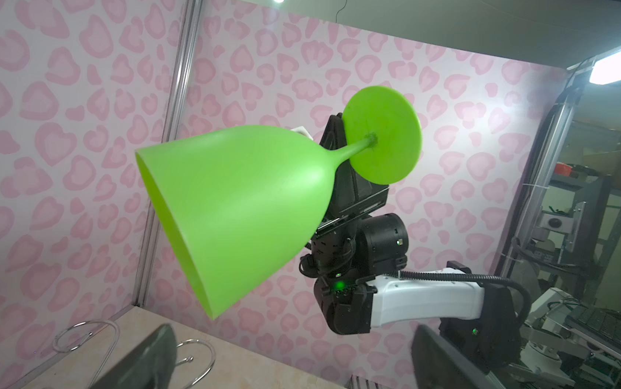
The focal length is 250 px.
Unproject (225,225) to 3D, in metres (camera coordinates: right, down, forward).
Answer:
(-0.034, 0.012, 0.097)

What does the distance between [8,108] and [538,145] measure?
1.128m

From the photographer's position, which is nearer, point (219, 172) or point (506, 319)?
point (219, 172)

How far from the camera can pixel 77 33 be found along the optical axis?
1.439 ft

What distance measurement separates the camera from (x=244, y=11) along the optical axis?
0.722 meters

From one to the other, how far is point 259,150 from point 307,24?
0.746 m

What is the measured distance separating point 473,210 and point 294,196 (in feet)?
2.504

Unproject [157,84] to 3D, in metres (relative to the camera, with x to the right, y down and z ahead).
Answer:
(-0.427, -0.285, 0.659)

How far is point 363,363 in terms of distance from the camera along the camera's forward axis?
774 mm

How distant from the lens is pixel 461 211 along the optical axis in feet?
2.413

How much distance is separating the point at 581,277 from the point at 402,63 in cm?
59.5

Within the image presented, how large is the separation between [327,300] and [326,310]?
0.012 meters

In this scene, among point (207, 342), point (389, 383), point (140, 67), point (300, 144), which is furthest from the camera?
point (389, 383)

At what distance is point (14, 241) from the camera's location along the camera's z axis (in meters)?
0.407

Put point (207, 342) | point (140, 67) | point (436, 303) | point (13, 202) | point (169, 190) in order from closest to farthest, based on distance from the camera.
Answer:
point (169, 190), point (436, 303), point (13, 202), point (140, 67), point (207, 342)

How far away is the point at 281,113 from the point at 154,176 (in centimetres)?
69.2

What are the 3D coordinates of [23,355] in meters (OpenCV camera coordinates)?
(-0.598, 0.315, 0.463)

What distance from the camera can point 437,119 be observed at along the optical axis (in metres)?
0.728

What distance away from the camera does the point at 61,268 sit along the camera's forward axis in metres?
0.504

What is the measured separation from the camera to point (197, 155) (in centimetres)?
10.4

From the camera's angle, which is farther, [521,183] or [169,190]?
[521,183]

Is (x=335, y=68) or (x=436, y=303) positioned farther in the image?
(x=335, y=68)

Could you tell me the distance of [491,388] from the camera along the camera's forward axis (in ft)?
0.217
